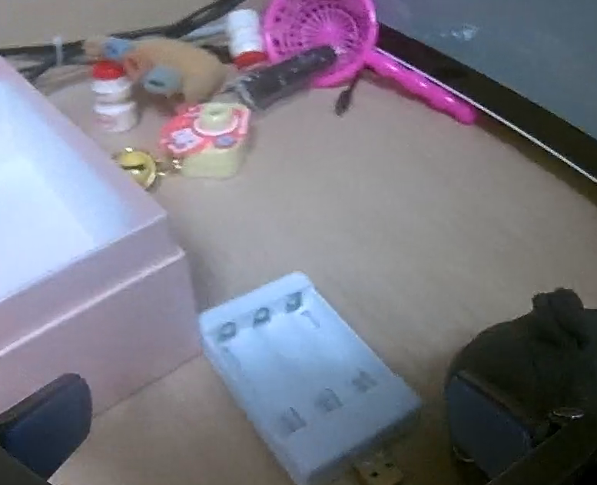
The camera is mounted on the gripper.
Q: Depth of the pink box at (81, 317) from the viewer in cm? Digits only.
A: 16.0
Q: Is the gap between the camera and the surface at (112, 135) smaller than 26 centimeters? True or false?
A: False
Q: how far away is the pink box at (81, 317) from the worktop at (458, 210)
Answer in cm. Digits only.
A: 19.5
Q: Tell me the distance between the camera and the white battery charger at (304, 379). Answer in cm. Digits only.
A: 19.2
